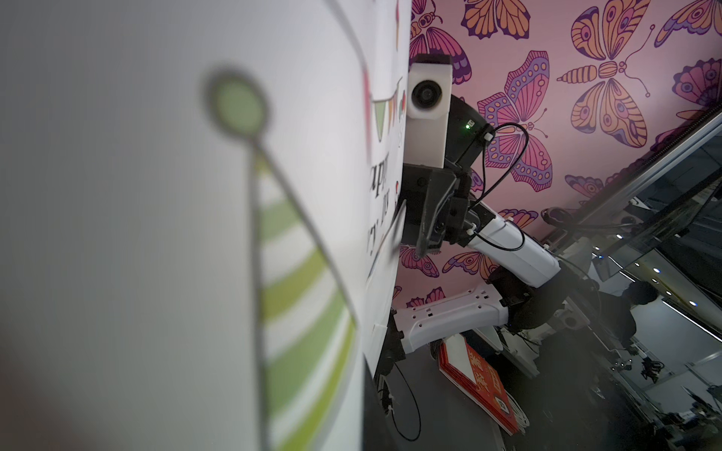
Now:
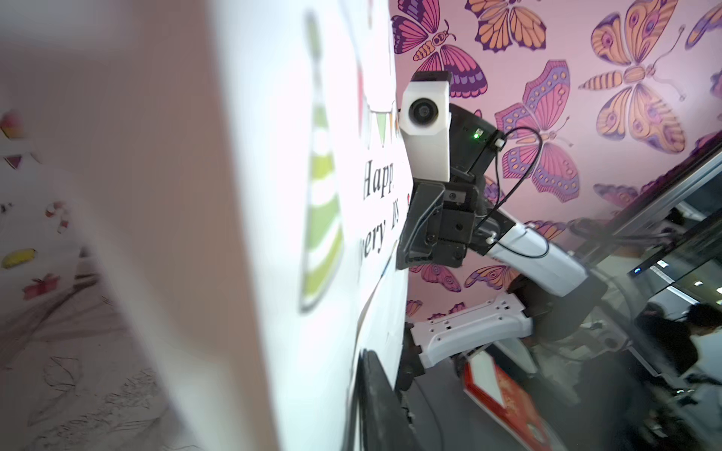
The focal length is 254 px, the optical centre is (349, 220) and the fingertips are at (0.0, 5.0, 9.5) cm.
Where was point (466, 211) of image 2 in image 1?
[460, 197]
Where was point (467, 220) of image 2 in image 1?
[461, 205]
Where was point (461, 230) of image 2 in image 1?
[454, 216]
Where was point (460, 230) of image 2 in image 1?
[453, 216]
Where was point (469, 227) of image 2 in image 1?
[462, 213]
